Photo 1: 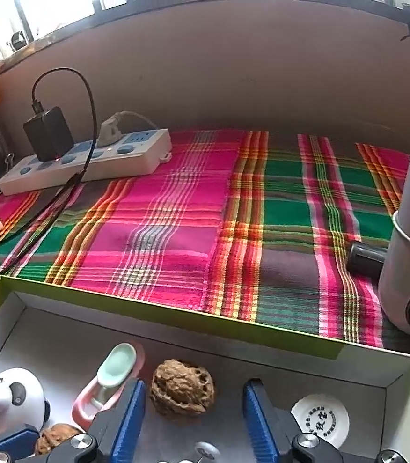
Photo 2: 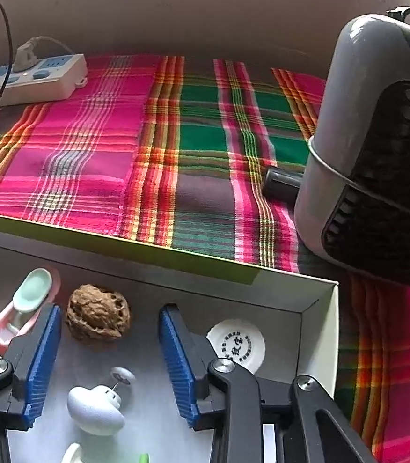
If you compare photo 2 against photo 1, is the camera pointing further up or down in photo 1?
up

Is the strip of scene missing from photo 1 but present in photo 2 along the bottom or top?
bottom

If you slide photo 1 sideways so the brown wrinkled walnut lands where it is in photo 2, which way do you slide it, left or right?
left

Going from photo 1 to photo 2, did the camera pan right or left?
right

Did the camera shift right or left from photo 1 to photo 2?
right

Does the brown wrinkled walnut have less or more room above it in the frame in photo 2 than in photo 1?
less

